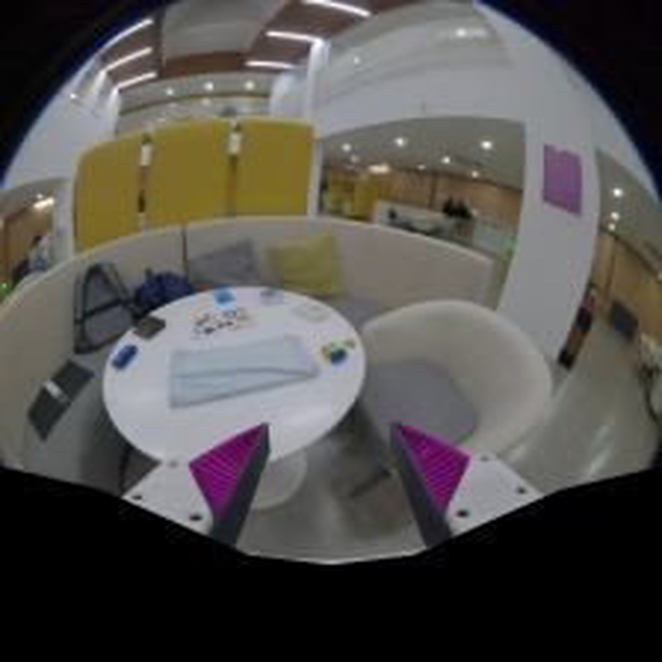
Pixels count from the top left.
Okay, the white tub chair at <459, 367> versus the pale blue towel at <237, 367>: which one's closer to the camera?
pale blue towel
Which is more close to camera, pixel <246, 267> or the round white table at <149, 409>?
round white table at <149, 409>
Compute the depth of the grey sofa at <394, 264> in camera coordinates. In cm, please. Just the number.
153
Check if pixel <509, 211> is closer to camera than pixel <542, 258>.
no
